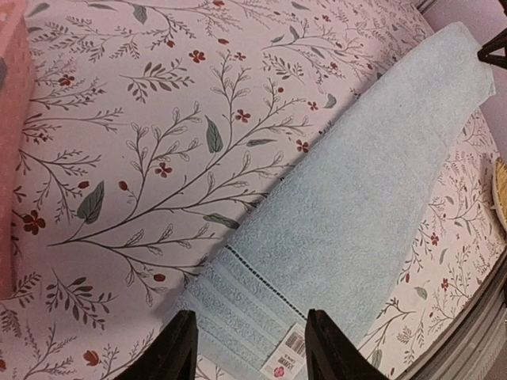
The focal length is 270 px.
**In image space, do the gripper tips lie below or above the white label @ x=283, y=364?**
Above

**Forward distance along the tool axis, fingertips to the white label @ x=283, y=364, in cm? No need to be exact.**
4 cm

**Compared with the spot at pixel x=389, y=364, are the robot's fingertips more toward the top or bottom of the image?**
Top

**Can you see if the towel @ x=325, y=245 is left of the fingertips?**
No

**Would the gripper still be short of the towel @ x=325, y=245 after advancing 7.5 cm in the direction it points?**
Yes

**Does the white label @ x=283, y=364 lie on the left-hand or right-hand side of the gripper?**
Right

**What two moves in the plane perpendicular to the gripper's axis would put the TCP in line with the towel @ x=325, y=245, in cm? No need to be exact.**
Right 6 cm / down 5 cm

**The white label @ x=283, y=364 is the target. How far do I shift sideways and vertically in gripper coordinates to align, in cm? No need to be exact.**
Right 3 cm / down 12 cm

